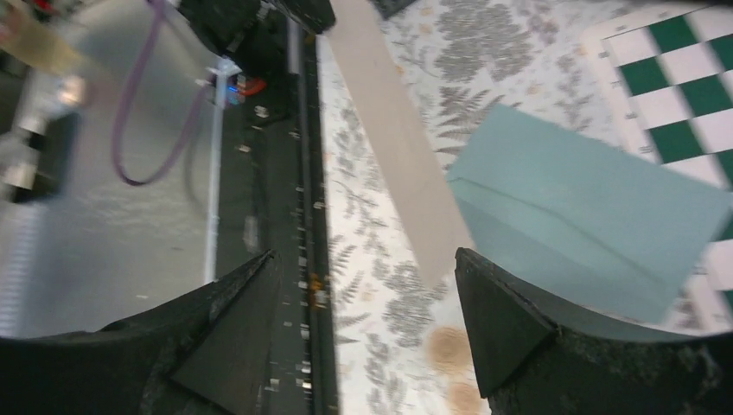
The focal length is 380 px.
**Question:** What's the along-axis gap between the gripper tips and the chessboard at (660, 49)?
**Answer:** 10.6 inches.

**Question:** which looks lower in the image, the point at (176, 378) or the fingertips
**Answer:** The point at (176, 378).

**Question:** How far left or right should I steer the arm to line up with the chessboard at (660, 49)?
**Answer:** 11.1 inches right.

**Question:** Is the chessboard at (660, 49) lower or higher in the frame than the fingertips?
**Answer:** Higher.

